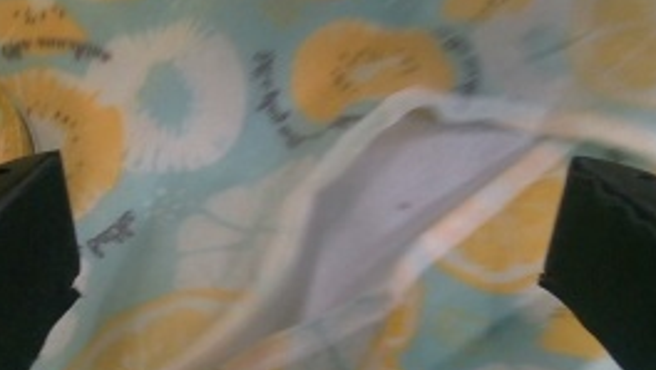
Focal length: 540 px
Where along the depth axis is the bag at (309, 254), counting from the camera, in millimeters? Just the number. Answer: 134
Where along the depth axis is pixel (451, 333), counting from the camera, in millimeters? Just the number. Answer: 137
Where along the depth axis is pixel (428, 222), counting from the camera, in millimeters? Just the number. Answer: 148
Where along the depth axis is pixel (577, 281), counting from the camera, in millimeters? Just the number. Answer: 90
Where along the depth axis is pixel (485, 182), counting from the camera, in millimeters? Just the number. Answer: 157
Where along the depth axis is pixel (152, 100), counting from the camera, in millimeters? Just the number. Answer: 143
